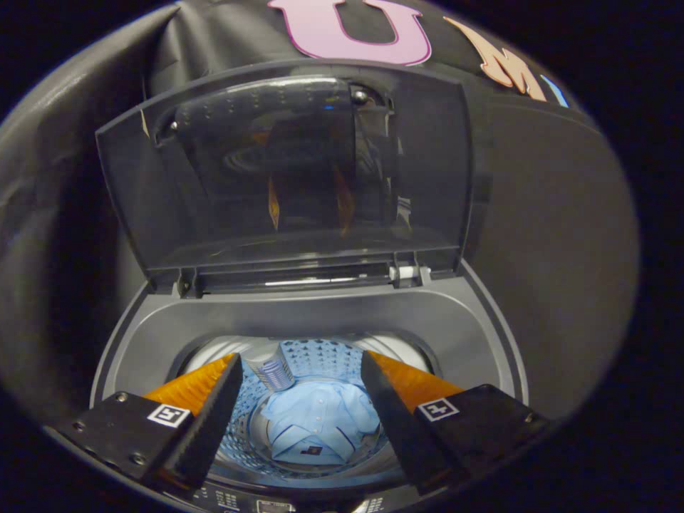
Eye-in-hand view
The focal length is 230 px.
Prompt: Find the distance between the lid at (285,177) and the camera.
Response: 6.4 in

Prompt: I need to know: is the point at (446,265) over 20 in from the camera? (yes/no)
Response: no

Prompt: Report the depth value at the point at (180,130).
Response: 4.7 in

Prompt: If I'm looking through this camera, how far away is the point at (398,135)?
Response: 6.0 in

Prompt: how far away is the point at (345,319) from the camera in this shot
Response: 7.8 in

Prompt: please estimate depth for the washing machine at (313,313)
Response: 7.5 in

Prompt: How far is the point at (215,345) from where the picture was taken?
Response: 7.7 in

